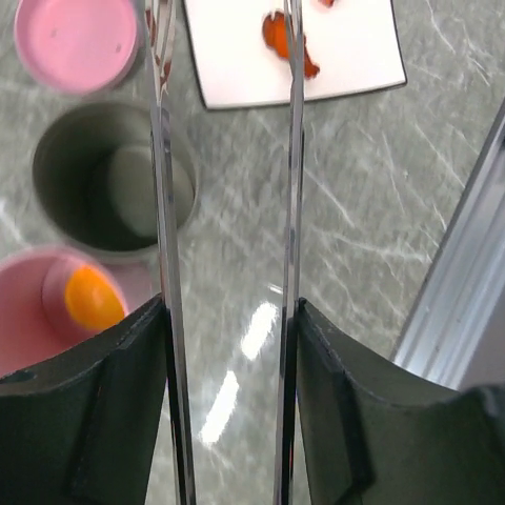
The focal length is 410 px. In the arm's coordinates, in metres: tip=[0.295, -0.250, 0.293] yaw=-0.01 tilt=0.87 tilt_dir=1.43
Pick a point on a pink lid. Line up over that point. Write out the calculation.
Pink lid: at (76, 44)
Spot straight below the gripper: (203, 266)
Gap right in the picture ~ -0.123 m
Gap up in the picture ~ 0.213 m
Picture right, in the arm's axes = (cos(yaw), sin(yaw)) = (cos(-0.01), sin(-0.01)) = (1.000, -0.010)
Picture up, in the arm's axes = (-sin(yaw), cos(yaw)) = (0.010, 1.000)
Move = gap right * picture right + gap up * picture up = -0.123 * (1.000, -0.010) + 0.213 * (0.010, 1.000) = (-0.121, 0.214) m
Target = tip + move = (0.295, -0.250) + (-0.121, 0.214) = (0.174, -0.036) m
Length of the move = sqrt((-0.121)**2 + 0.214**2) = 0.246 m
Lined up before moving (within 0.02 m)? 0.246 >= 0.02, so no
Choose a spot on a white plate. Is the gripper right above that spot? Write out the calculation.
White plate: at (351, 36)
Spot straight below the gripper: (203, 266)
Gap right in the picture ~ 0.150 m
Gap up in the picture ~ 0.239 m
Picture right, in the arm's axes = (cos(yaw), sin(yaw)) = (cos(-0.01), sin(-0.01)) = (1.000, -0.010)
Picture up, in the arm's axes = (-sin(yaw), cos(yaw)) = (0.010, 1.000)
Move = gap right * picture right + gap up * picture up = 0.150 * (1.000, -0.010) + 0.239 * (0.010, 1.000) = (0.152, 0.237) m
Target = tip + move = (0.295, -0.250) + (0.152, 0.237) = (0.447, -0.013) m
Length of the move = sqrt(0.152**2 + 0.237**2) = 0.282 m
Lined up (within 0.02 m)? 0.282 >= 0.02, so no
